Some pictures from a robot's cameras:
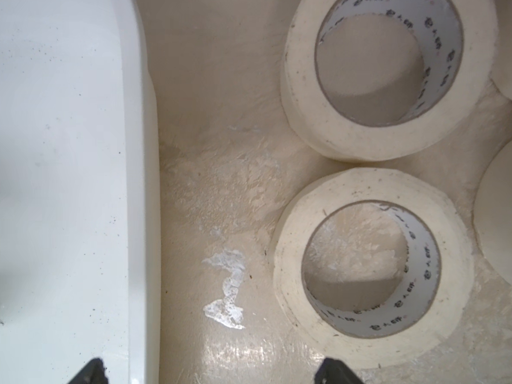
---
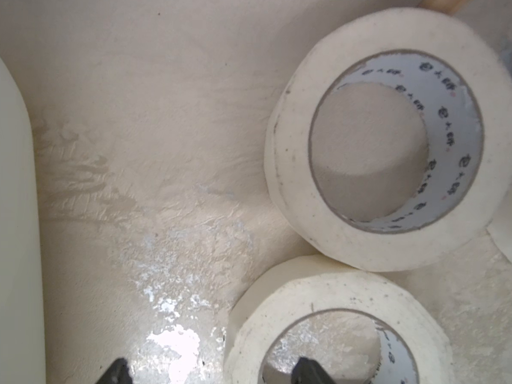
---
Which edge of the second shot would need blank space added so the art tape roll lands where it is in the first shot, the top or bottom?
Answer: Top
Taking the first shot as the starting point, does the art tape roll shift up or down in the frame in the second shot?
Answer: Up
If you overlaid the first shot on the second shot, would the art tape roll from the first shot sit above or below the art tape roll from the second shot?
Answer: Below
